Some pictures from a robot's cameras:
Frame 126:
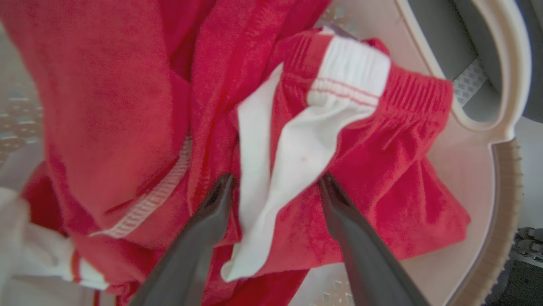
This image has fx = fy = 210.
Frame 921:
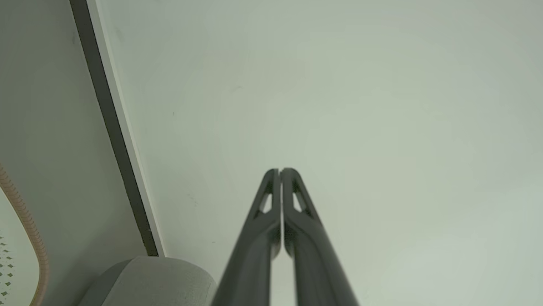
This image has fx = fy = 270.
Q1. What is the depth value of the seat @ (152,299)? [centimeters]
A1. 62.0 cm

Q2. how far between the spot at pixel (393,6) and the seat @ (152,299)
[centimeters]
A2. 86.0 cm

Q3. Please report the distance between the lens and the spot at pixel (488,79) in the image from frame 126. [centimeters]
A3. 27.0 cm

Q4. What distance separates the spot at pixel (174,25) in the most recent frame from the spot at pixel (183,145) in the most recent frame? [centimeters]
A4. 31.1 cm

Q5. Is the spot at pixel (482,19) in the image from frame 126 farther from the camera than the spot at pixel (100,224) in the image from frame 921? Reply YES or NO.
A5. NO

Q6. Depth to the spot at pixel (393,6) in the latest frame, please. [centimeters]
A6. 58.9 cm

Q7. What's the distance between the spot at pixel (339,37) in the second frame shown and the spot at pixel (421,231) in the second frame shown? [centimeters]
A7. 67.6 cm

